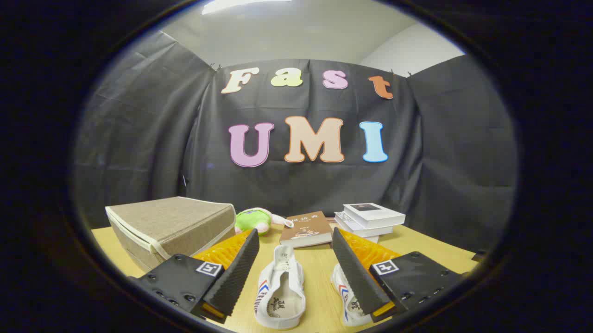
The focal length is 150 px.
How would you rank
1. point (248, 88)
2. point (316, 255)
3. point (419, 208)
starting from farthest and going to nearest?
point (248, 88) → point (419, 208) → point (316, 255)

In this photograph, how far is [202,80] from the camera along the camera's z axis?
0.771 metres

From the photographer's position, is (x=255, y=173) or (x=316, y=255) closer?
(x=316, y=255)

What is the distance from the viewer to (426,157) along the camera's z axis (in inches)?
27.74

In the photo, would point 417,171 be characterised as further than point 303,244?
Yes

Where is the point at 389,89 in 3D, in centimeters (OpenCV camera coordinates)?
(64.9, -68.4, 79.5)

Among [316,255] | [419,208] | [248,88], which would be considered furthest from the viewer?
[248,88]

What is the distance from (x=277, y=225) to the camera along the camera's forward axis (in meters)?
0.634

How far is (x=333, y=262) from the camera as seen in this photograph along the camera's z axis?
332mm

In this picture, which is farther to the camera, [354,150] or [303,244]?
[354,150]

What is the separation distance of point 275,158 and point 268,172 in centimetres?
9.7

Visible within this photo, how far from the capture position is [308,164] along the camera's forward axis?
0.824 meters

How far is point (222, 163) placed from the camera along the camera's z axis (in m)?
0.831

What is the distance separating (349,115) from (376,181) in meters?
0.475

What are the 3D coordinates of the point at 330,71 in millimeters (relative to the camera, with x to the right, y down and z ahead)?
(213, -801, 817)

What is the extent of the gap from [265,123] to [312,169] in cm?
41.4

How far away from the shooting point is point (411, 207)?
740 mm

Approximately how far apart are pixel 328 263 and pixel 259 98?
101.5 centimetres

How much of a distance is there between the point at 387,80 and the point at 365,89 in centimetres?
27.7

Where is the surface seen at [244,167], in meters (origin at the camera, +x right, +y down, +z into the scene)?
(-0.314, -0.031, 0.837)

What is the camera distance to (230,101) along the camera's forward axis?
2.742 ft

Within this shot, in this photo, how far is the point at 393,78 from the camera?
0.789 metres

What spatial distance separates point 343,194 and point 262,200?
0.457 meters
